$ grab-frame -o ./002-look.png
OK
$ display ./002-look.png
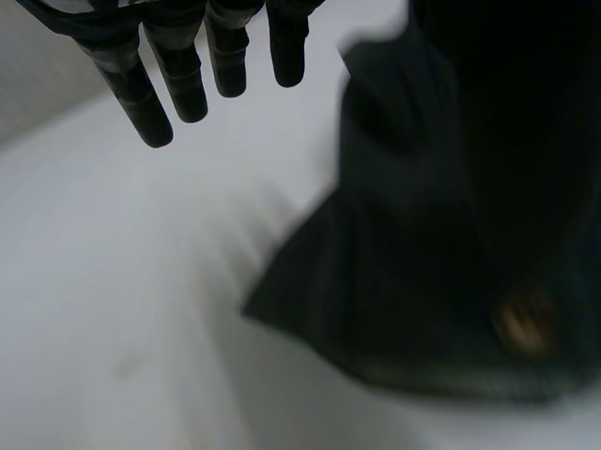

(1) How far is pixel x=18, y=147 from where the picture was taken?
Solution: 60.0 cm
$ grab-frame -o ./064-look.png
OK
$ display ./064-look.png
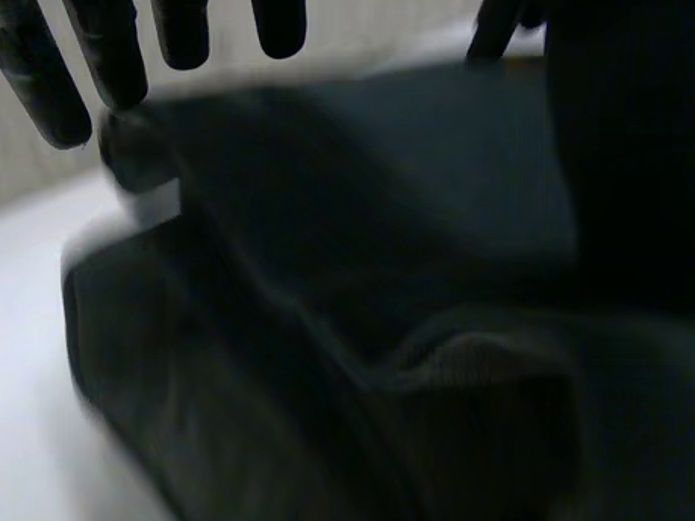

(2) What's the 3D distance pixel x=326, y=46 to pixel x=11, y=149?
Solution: 37.3 cm
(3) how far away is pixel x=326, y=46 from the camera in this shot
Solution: 71.6 cm
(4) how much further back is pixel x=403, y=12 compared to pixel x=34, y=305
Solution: 44.7 cm
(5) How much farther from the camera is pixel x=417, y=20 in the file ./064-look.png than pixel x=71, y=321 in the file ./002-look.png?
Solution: 51.1 cm
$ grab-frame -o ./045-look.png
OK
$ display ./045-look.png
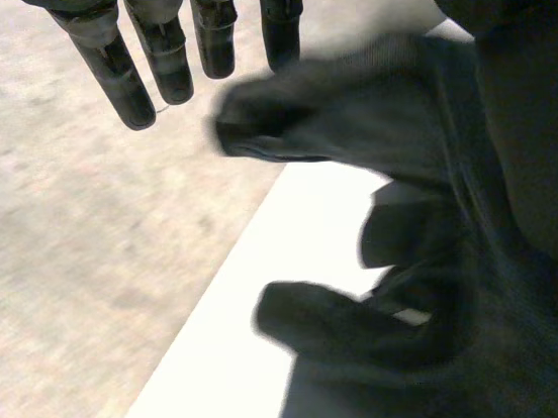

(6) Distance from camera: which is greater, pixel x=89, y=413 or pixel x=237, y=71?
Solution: pixel x=237, y=71
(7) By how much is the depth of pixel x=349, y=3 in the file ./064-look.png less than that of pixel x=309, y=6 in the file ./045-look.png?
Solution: 21.3 cm
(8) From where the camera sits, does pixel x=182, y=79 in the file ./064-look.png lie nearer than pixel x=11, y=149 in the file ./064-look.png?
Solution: no
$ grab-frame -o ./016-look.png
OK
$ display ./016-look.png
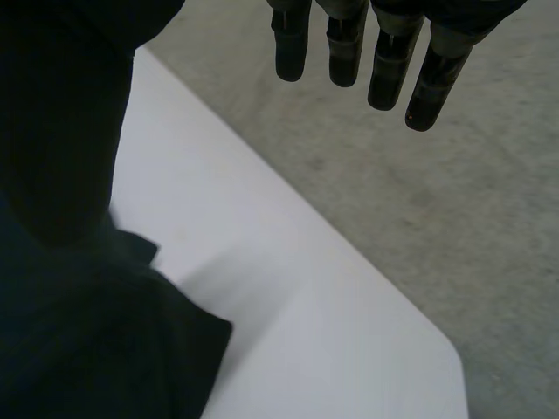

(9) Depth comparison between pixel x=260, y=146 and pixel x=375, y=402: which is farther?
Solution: pixel x=260, y=146
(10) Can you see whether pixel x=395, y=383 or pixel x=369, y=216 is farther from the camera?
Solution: pixel x=369, y=216
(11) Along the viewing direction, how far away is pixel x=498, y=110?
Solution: 53.9 cm
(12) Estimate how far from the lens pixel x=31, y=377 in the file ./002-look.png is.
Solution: 25.3 cm
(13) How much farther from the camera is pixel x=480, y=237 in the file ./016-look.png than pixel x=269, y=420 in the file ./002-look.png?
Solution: 40.4 cm
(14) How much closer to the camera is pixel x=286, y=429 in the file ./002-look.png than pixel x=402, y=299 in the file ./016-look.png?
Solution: 46.9 cm
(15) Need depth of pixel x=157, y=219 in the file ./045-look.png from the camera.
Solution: 69.8 cm
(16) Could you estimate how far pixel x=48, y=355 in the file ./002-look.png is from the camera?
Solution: 26.2 cm
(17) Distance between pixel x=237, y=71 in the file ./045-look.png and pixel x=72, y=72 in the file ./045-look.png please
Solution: 30.2 cm
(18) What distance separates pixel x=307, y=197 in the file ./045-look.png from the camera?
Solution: 60.9 cm
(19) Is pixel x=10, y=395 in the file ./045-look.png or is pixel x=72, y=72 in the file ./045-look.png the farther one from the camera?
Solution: pixel x=72, y=72 in the file ./045-look.png
